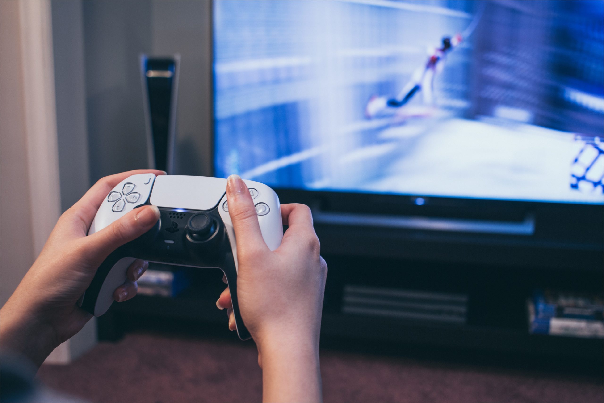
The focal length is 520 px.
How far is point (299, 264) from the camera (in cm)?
36.6
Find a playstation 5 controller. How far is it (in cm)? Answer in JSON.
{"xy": [180, 231], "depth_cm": 41.6}
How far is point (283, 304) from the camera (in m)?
0.354
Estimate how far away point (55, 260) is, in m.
0.398
